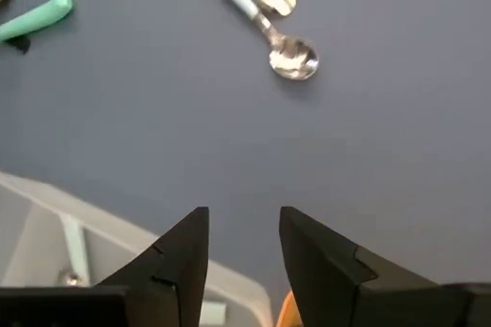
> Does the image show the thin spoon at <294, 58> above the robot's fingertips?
yes
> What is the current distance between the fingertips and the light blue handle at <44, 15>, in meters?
0.322
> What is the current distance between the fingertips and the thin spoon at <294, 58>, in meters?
0.160
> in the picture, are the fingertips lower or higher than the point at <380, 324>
higher
